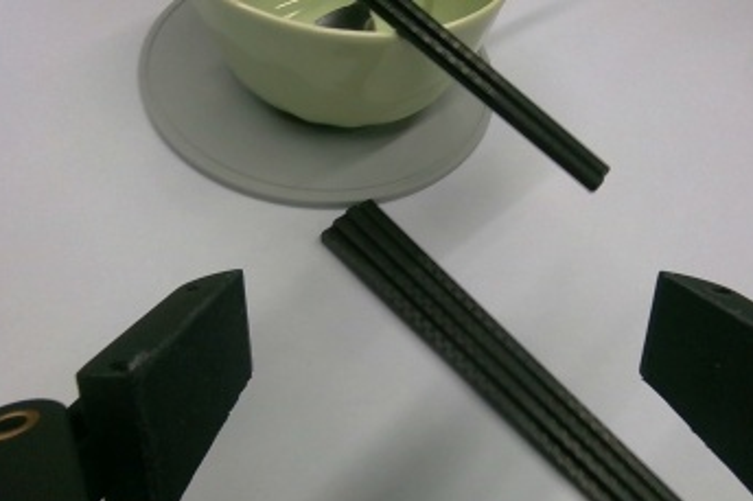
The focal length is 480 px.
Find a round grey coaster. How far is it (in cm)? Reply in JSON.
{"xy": [290, 160], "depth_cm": 18.8}
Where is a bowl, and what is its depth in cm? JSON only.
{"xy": [349, 79], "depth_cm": 15.1}
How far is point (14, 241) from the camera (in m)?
0.162
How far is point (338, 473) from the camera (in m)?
0.142
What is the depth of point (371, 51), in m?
0.138
